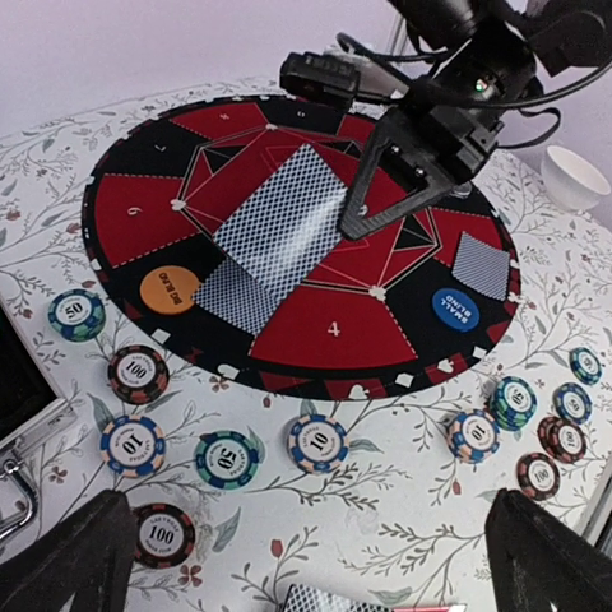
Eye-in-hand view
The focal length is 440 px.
Query: How far apart are the jaw tips and the blue button at [454, 306]?
Result: About 32.2 cm.
